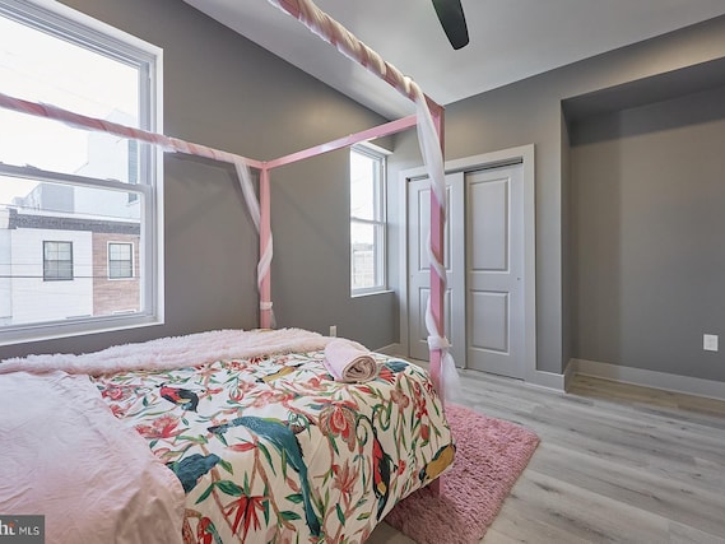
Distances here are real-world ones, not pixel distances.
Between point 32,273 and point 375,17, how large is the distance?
2503mm

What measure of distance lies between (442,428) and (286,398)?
30.6 inches

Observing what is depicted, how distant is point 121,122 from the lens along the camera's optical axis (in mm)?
2025

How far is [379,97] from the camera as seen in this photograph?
3.29 m

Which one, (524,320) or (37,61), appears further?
(524,320)

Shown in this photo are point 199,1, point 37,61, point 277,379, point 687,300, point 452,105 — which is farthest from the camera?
point 452,105

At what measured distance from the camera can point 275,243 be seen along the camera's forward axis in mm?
2667

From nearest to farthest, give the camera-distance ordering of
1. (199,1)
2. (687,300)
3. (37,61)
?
(37,61) < (199,1) < (687,300)

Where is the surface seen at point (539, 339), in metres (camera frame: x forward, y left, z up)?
(2.92, -1.56, -0.59)

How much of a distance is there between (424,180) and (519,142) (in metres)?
0.99

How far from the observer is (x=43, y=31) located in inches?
69.3

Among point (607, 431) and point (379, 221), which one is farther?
point (379, 221)

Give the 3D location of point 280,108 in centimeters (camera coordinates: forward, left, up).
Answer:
(269, 66, 132)

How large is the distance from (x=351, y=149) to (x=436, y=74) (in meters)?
1.03

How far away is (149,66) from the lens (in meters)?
2.08

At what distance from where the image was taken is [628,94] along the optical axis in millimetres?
2700

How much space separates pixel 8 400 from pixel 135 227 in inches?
48.4

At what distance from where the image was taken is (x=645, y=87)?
8.49 ft

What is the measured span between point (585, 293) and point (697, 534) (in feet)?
7.11

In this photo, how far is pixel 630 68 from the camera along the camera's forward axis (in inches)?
99.2

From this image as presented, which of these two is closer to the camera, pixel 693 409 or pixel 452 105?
pixel 693 409

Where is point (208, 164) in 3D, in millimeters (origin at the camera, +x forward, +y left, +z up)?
(2259, 1040, 724)

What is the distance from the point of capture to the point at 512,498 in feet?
5.10
